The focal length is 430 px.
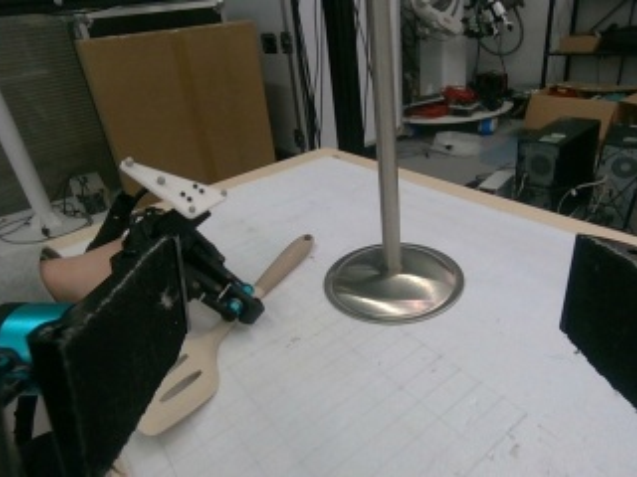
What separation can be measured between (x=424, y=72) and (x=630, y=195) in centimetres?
214.2

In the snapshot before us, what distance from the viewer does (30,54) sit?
8.045 ft

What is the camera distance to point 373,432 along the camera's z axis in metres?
0.305

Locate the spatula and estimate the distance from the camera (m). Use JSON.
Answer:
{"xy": [279, 269], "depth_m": 0.494}

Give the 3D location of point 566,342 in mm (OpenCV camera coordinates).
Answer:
(206, 87, 354)

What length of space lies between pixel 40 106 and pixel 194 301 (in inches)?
106.18

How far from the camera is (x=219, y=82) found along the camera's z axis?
7.107 feet

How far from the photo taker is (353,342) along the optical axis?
0.388 metres

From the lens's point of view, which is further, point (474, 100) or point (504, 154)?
point (474, 100)

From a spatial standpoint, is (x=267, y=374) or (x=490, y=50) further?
(x=490, y=50)

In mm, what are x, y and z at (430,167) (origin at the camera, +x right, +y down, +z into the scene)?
(699, -439, 2670)

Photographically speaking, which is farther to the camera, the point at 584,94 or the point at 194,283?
the point at 584,94

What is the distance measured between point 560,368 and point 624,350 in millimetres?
301

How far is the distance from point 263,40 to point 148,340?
275.6cm

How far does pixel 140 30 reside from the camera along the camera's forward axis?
210.3 centimetres

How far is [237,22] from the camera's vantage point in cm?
210.7

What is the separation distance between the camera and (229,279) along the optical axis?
1.352ft

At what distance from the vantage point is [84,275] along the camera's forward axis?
15.39 inches
